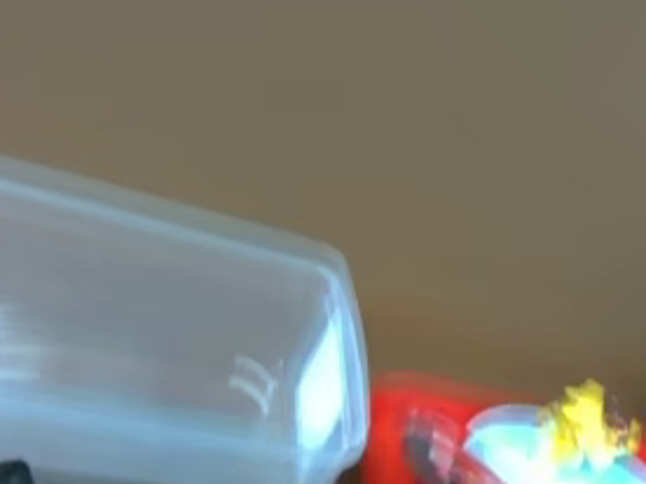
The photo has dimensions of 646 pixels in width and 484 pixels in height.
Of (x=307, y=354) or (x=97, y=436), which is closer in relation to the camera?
(x=97, y=436)

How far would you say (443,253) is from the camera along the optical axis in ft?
2.273

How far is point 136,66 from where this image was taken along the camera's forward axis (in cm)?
58.9

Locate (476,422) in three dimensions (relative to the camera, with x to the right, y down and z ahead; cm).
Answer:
(11.5, 13.4, 55.8)

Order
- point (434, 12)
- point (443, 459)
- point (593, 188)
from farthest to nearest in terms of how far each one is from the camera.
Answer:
point (593, 188) → point (434, 12) → point (443, 459)

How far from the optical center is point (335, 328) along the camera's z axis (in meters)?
0.473

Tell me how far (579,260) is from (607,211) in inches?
2.22

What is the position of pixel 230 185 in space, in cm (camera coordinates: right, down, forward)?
(-7.4, -4.7, 64.6)

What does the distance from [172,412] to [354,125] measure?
27.0 centimetres

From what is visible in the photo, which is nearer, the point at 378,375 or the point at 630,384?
the point at 378,375

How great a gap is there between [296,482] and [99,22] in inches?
14.45

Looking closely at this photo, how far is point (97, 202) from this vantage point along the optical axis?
49.2cm

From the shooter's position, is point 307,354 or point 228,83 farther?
point 228,83

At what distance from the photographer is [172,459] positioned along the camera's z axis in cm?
36.9

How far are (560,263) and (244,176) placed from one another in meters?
0.306

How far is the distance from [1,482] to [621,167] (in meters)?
0.647

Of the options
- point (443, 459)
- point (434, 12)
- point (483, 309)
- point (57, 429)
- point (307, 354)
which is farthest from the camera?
point (483, 309)

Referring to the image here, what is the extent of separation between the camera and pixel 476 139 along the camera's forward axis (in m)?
0.633

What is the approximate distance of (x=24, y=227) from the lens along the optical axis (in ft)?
1.614

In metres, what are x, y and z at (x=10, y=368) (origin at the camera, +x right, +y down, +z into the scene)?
(-0.185, 0.075, 0.480)

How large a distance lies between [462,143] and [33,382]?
1.212 feet

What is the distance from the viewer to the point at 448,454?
0.472m

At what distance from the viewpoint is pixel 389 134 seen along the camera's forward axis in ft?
2.062
